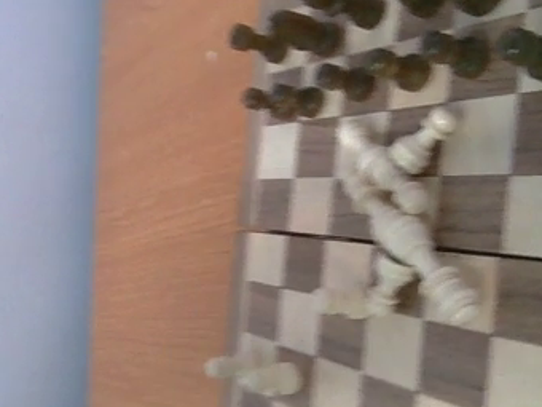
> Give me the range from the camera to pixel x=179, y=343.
18.2 inches
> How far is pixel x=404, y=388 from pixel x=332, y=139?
4.8 inches
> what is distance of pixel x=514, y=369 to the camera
8.9 inches
